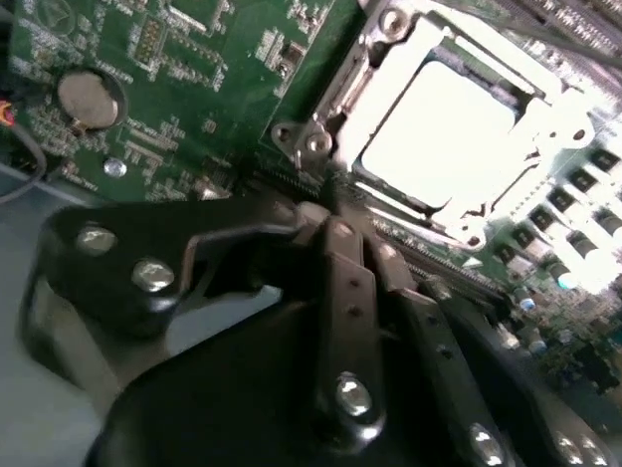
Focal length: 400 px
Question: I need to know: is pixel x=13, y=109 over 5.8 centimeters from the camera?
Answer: Yep

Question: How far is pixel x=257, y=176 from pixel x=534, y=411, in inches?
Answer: Around 4.5 inches.

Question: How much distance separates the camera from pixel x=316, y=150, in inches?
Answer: It's about 5.7 inches away.

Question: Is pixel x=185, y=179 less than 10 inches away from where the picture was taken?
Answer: Yep

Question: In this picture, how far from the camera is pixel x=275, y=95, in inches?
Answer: I'd estimate 5.5 inches.

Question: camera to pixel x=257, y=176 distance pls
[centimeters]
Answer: Depth: 15.3 centimeters.

